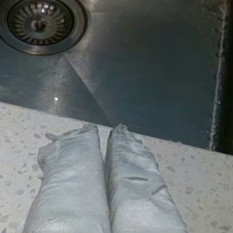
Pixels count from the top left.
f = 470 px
point column 45, row 40 distance from lens = 59.3 cm
point column 216, row 89 / point column 172, row 127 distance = 7.7 cm
range to point column 42, row 40 = 59.3 cm
point column 137, row 59 to point column 42, row 40 straight line = 11.8 cm
straight-line distance point column 213, row 212 to point column 172, row 162 = 3.5 cm
